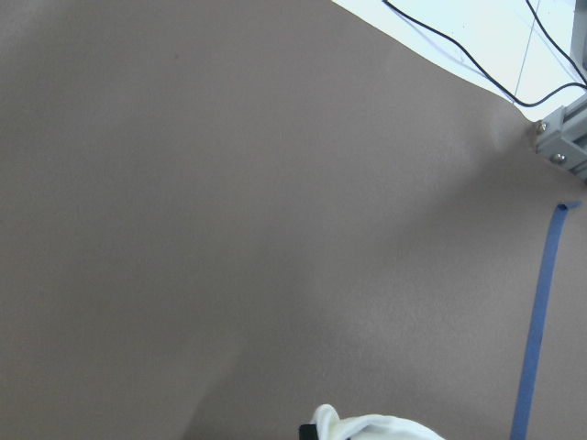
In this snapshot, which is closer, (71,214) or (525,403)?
(71,214)

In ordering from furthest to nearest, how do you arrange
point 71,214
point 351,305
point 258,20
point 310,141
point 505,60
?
point 505,60 > point 258,20 > point 310,141 > point 351,305 > point 71,214

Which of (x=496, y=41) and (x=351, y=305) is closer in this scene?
(x=351, y=305)

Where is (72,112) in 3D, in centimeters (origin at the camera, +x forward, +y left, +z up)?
(23.0, 11.9, 6.0)

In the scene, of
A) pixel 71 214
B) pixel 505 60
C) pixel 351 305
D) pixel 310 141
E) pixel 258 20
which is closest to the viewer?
pixel 71 214

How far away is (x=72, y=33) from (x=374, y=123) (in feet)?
0.630

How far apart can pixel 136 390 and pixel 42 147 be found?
13.1 cm

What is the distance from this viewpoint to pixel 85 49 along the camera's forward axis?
24.5 cm

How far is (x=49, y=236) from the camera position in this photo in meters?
0.204

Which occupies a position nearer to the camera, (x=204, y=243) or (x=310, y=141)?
(x=204, y=243)

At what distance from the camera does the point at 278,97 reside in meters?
0.272

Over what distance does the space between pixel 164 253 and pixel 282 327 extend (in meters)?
0.071

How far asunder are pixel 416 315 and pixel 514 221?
0.108m

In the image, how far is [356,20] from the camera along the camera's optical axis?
31.8 cm

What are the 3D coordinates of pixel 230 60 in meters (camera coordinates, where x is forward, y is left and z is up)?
(0.272, 0.040, 0.104)

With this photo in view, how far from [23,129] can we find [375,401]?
0.753ft

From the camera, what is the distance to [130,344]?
0.198 meters

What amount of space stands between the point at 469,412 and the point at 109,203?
22.2 centimetres

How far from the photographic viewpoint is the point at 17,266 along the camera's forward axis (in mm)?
196

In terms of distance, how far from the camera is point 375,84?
301mm

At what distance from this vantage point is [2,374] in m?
0.179

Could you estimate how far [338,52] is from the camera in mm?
301

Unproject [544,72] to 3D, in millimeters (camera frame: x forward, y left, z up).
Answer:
(523, -308, 185)
